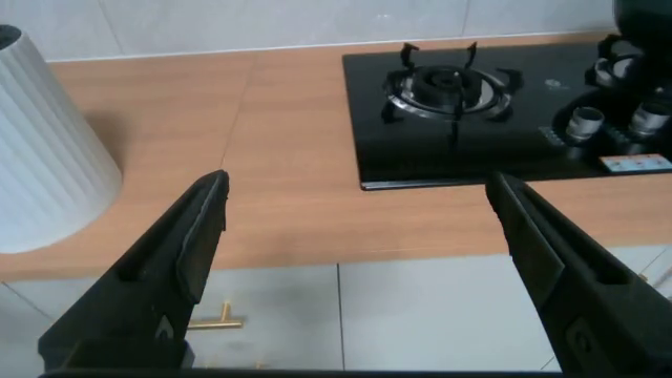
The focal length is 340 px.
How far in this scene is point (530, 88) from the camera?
585 mm

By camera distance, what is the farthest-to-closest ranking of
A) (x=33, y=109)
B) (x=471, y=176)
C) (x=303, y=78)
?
(x=303, y=78)
(x=471, y=176)
(x=33, y=109)

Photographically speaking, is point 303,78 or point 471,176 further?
point 303,78

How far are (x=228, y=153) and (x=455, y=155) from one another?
31.7 centimetres

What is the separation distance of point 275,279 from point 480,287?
9.91 inches

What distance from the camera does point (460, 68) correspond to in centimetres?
61.7

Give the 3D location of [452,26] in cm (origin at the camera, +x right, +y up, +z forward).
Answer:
(27.3, 37.6, 79.3)

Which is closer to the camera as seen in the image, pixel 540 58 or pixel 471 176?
pixel 471 176

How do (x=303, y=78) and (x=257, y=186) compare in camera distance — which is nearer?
(x=257, y=186)

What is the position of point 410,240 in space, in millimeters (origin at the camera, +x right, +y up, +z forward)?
(84, -59, 381)

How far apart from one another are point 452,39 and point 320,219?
1.953 feet

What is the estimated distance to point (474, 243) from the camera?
37.3 centimetres

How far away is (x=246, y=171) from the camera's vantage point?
18.07 inches

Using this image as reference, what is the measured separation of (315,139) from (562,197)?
0.330 metres

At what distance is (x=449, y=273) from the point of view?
0.401m

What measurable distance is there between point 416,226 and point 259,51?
543mm

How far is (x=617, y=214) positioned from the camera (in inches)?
15.71

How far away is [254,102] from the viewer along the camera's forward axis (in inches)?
23.08

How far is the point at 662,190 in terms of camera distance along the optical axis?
424 millimetres

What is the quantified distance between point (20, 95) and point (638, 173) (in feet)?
2.322

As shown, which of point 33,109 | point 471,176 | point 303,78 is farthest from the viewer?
point 303,78

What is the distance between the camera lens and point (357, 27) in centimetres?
79.0

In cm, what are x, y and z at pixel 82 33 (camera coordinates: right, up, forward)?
(-56.9, 35.1, 76.7)
